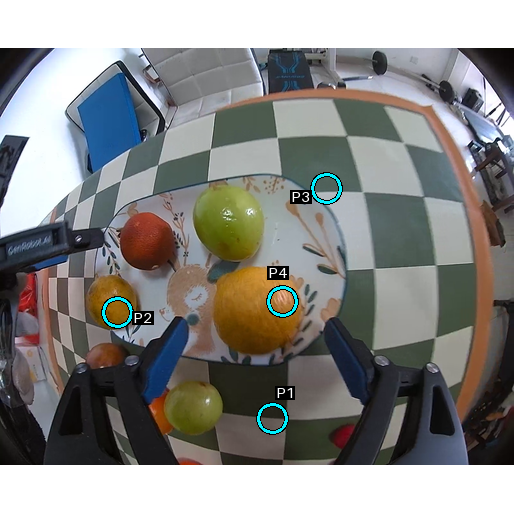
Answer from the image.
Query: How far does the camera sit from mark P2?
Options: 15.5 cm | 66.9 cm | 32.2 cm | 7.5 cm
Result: 15.5 cm
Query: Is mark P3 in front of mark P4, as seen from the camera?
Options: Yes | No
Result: No
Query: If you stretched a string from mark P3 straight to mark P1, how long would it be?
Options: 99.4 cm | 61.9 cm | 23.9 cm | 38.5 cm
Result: 23.9 cm
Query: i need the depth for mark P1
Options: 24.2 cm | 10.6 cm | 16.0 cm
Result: 16.0 cm
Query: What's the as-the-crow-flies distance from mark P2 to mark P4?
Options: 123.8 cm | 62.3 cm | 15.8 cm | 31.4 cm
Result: 15.8 cm
